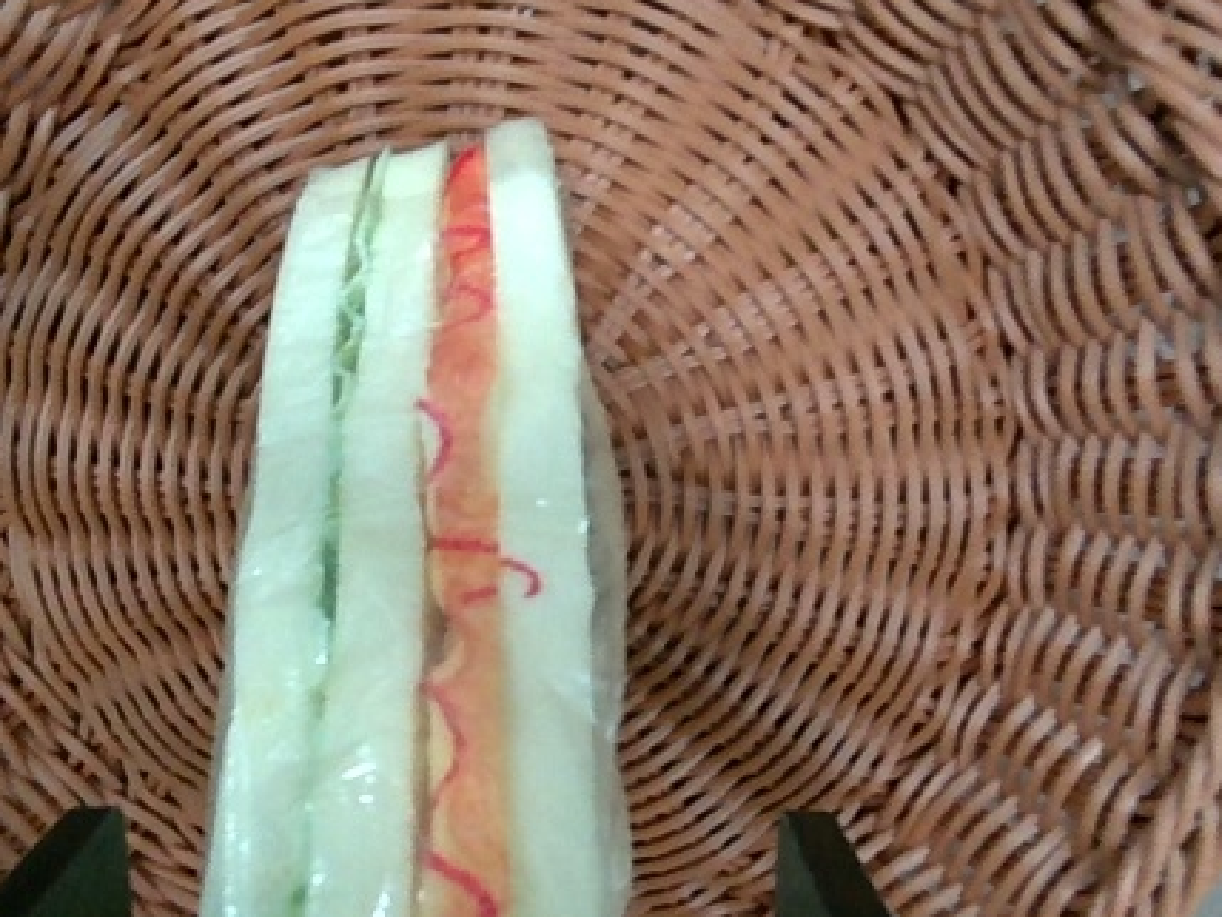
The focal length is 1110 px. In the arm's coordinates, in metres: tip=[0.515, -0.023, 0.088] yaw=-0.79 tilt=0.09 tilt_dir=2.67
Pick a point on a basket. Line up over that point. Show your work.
Basket: at (964, 346)
Going straight down, the gripper lands at: (461, 826)
Error right in the image ≈ 0.089 m
Error up in the image ≈ 0.064 m
Image right, in the arm's axes = (cos(yaw), sin(yaw)) = (cos(-0.79), sin(-0.79)) = (0.704, -0.710)
Image up, in the arm's axes = (-sin(yaw), cos(yaw)) = (0.710, 0.704)
Move = error right * image right + error up * image up = 0.089 * (0.704, -0.710) + 0.064 * (0.710, 0.704) = (0.108, -0.018) m
New position = tip + move = (0.515, -0.023) + (0.108, -0.018) = (0.623, -0.041) m
Distance to move = sqrt(0.108^2 + (-0.018)^2) = 0.109 m
Lined up already (within 0.02 m)? 0.109 >= 0.02, so no
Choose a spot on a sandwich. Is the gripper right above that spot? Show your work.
Sandwich: at (437, 602)
Going straight down, the gripper lands at: (461, 826)
Error right in the image ≈ -0.001 m
Error up in the image ≈ 0.037 m
Image right, in the arm's axes = (cos(yaw), sin(yaw)) = (cos(-0.79), sin(-0.79)) = (0.704, -0.710)
Image up, in the arm's axes = (-sin(yaw), cos(yaw)) = (0.710, 0.704)
Move = error right * image right + error up * image up = -0.001 * (0.704, -0.710) + 0.037 * (0.710, 0.704) = (0.026, 0.027) m
New position = tip + move = (0.515, -0.023) + (0.026, 0.027) = (0.541, 0.004) m
Distance to move = sqrt(0.026^2 + 0.027^2) = 0.037 m
Lined up (within 0.02 m)? 0.037 >= 0.02, so no
